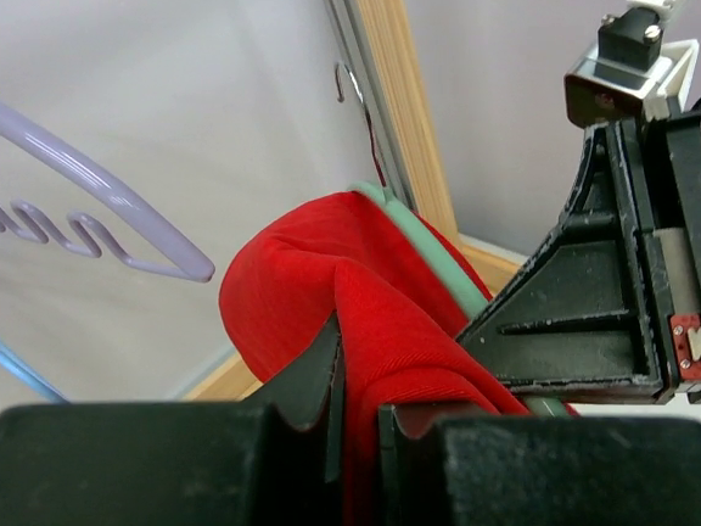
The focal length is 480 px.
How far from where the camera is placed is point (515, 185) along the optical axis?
25.11 inches

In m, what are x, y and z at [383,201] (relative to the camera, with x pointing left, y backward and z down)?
(-0.017, -0.244, -0.032)

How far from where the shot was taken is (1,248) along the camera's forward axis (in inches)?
19.82

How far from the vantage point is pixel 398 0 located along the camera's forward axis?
0.41 meters

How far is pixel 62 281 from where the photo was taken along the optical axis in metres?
0.55

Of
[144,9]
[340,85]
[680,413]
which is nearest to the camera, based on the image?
[680,413]

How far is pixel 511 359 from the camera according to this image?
17.8cm

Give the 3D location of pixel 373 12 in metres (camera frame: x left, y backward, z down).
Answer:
(-0.020, -0.427, -0.227)

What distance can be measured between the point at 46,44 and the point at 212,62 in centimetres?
17.0

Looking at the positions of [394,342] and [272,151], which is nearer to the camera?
[394,342]

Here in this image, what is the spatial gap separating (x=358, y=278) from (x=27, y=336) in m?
0.56

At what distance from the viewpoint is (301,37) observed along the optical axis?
2.073 feet

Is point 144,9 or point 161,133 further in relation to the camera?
point 161,133

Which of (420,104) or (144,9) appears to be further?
(144,9)

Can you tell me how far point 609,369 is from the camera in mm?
158

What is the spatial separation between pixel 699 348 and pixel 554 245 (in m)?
0.06

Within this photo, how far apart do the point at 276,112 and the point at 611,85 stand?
0.51 m

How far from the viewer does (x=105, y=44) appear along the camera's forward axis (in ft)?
1.64

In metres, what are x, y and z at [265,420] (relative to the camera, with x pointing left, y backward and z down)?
(0.006, -0.035, 0.011)

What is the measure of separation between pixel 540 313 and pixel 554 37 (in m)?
0.41

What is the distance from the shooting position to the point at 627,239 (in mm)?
163

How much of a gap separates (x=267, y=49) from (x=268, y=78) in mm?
35

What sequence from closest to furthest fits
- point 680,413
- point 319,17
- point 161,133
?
point 680,413
point 161,133
point 319,17
